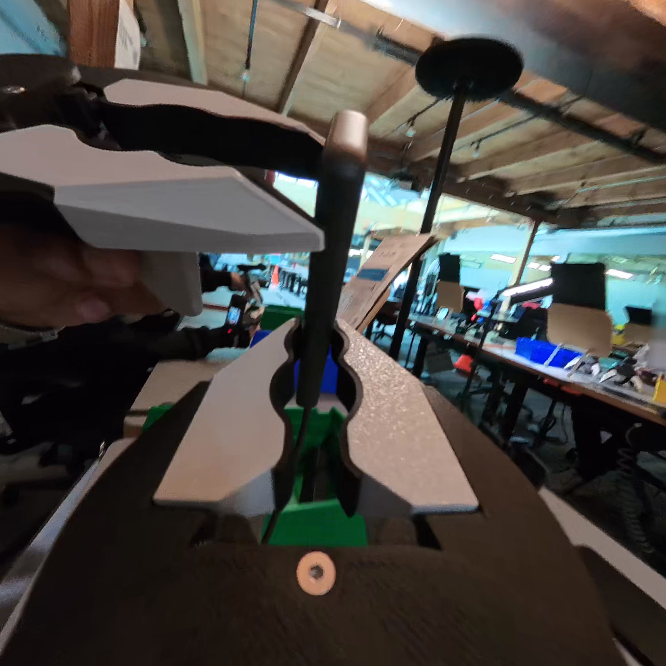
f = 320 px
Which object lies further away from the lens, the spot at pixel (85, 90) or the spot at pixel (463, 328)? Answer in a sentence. Between the spot at pixel (85, 90) and the spot at pixel (463, 328), the greater distance from the camera belongs to the spot at pixel (463, 328).
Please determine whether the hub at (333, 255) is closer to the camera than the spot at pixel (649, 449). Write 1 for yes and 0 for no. 1
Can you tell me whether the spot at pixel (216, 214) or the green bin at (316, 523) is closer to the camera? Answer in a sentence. Of the spot at pixel (216, 214) and the green bin at (316, 523), nearest the camera position is the spot at pixel (216, 214).
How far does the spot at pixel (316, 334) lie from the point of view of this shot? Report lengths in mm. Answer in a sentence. From the lens, the spot at pixel (316, 334) is about 119 millimetres away.
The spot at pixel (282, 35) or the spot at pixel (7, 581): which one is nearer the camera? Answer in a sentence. Comparing the spot at pixel (282, 35) with the spot at pixel (7, 581), the nearer to the camera is the spot at pixel (7, 581).
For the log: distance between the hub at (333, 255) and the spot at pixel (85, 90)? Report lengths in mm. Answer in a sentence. The distance of the hub at (333, 255) from the spot at pixel (85, 90) is about 113 millimetres.
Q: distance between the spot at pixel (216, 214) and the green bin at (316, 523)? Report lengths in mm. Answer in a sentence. A string stretched from the spot at pixel (216, 214) to the green bin at (316, 523) would measure 323 millimetres.
